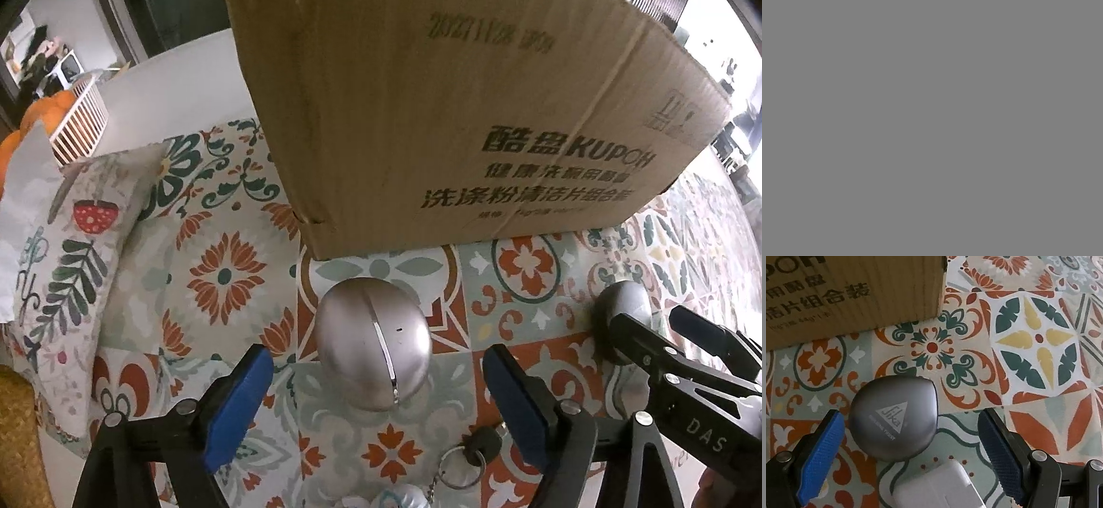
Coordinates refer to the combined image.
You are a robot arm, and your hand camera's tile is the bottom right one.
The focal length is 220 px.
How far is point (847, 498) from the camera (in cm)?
12.5
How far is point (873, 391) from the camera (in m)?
0.127
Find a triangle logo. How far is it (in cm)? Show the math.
Pixel: (894, 422)
Edge pixels: (890, 405), (898, 433)
Size in pixels = √((898 − 890)² + (433 − 405)²) = 29 px
Real size ≈ 1.7 cm
Depth = focal length × real size ÷ size in pixels = 220 × 1.7 ÷ 29 = 12.9 cm
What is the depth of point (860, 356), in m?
0.166
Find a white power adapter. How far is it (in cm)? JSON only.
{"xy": [938, 500], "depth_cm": 9.9}
